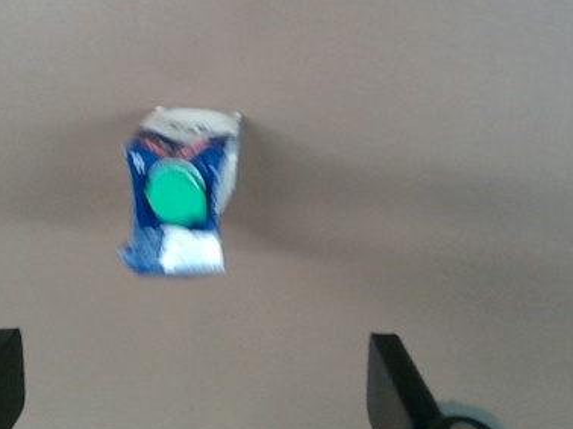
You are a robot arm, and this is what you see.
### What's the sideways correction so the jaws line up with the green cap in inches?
1.0 inches to the left

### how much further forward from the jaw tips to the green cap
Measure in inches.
6.5 inches

